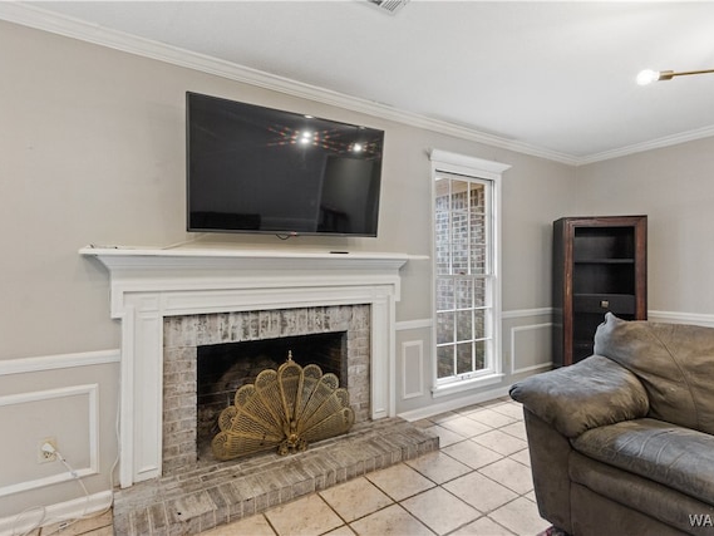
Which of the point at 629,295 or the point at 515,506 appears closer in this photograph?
the point at 515,506

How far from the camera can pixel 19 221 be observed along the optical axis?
186 cm

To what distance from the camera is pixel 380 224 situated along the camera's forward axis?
10.1 ft

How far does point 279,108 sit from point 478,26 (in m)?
1.32

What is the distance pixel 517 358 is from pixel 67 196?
4004 millimetres

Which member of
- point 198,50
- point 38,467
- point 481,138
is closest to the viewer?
point 38,467

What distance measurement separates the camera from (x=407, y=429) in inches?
111

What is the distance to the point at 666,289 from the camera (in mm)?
3858

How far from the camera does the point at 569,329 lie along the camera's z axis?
3.97 metres

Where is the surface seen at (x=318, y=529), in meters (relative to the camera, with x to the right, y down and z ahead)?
(-0.20, 1.30, 1.91)

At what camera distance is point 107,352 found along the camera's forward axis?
2.05 metres

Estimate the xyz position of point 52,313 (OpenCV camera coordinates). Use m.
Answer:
(-1.57, 0.23, 1.93)

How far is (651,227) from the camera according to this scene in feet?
13.0

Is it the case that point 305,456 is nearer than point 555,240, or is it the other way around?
point 305,456

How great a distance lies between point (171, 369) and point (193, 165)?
1.18 meters

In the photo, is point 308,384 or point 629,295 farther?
point 629,295

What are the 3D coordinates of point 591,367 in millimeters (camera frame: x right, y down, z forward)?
(1294, 548, 2158)

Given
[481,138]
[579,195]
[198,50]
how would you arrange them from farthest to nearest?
[579,195] → [481,138] → [198,50]

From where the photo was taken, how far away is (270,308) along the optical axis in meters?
2.50

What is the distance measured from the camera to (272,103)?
8.47ft

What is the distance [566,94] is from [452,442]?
8.88ft

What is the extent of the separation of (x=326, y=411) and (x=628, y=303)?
3.17 m

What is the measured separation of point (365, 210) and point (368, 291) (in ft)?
2.04
